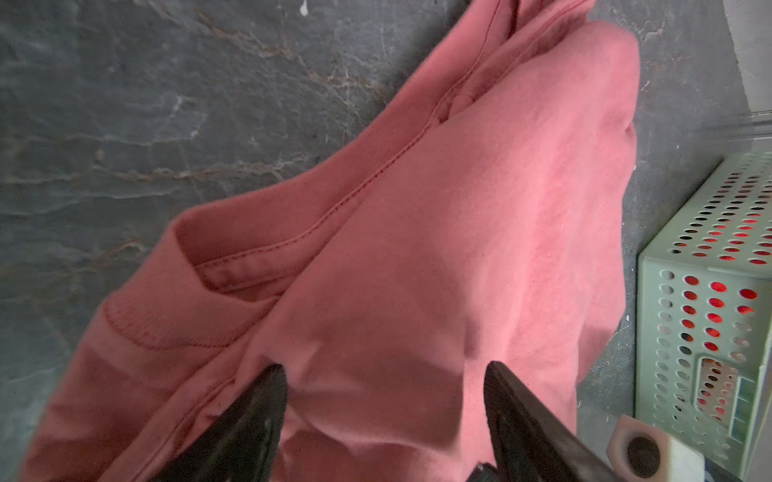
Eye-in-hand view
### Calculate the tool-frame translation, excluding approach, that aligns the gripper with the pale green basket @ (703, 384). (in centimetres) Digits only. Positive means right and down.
30.0, 14.8

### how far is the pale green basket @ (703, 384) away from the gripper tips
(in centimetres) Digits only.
35.0

